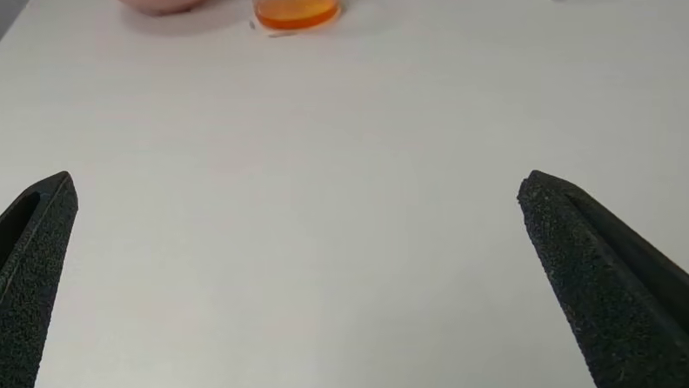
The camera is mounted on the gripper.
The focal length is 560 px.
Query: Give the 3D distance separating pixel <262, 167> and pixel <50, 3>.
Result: They're about 37 centimeters apart.
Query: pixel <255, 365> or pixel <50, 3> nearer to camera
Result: It looks like pixel <255, 365> is nearer.
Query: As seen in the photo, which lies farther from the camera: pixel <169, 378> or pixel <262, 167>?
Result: Pixel <262, 167> lies farther out.
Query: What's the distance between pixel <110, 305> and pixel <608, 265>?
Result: Close to 24 centimeters.
